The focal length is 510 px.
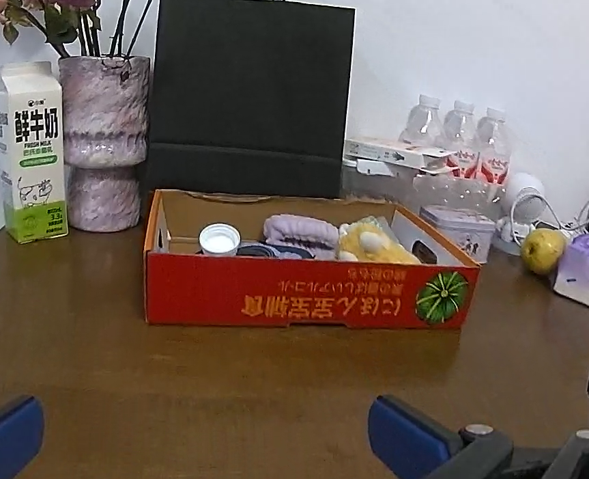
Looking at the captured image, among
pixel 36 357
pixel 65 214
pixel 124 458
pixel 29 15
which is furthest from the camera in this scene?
pixel 65 214

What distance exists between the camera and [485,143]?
0.802m

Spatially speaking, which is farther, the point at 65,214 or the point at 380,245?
the point at 65,214

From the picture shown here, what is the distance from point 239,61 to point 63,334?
407 millimetres

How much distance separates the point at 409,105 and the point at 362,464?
618 millimetres

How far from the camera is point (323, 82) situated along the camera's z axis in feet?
2.126

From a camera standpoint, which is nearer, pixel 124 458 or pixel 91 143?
pixel 124 458

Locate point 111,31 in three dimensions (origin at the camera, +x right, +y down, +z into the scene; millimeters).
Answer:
(-261, -316, 683)

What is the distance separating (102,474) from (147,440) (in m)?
0.043

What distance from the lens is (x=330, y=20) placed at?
2.034ft

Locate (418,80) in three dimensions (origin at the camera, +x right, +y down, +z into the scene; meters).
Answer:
(0.206, -0.256, 0.783)

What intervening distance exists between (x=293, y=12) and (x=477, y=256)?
43.4 cm

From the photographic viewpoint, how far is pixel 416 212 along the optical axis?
78.5 centimetres

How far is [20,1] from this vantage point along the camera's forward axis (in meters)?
0.551

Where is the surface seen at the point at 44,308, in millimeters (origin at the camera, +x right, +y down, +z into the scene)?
(-243, 66, 453)

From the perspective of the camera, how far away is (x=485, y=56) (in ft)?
2.567

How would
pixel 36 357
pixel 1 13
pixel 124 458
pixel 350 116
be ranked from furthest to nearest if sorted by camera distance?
pixel 350 116
pixel 1 13
pixel 36 357
pixel 124 458

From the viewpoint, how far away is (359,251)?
50.5 centimetres

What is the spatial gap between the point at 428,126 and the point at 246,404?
57.0cm

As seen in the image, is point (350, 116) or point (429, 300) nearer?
point (429, 300)

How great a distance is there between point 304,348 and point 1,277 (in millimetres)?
344

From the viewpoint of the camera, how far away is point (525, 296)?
637mm

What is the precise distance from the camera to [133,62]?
0.610 meters
